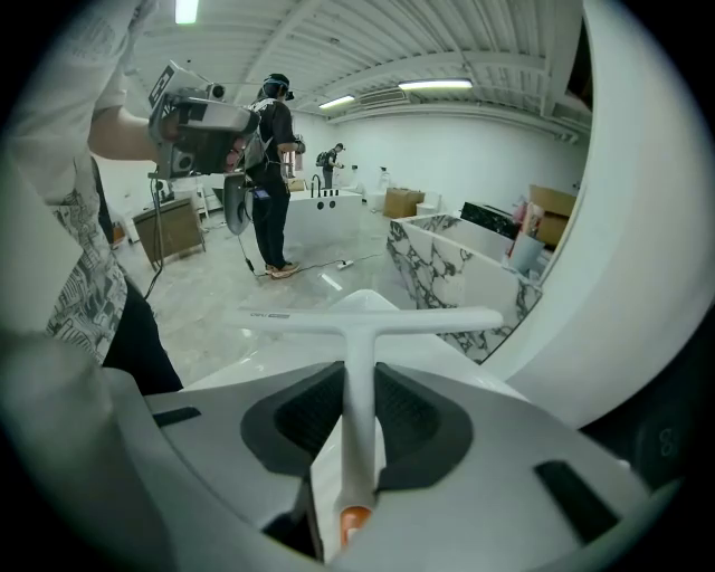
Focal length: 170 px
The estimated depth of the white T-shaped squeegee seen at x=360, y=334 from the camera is 0.11 m.
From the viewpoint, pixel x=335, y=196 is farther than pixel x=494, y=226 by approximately 1.20 m.
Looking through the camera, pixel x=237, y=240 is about 2.17 m away.
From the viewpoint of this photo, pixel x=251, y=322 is 0.12 m away.
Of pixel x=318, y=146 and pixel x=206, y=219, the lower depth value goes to pixel x=206, y=219.
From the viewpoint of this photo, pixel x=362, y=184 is 4.31 m away.
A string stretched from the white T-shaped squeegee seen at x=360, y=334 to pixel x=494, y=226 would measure 1.37 m.
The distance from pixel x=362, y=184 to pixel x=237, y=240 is 3.56 m.
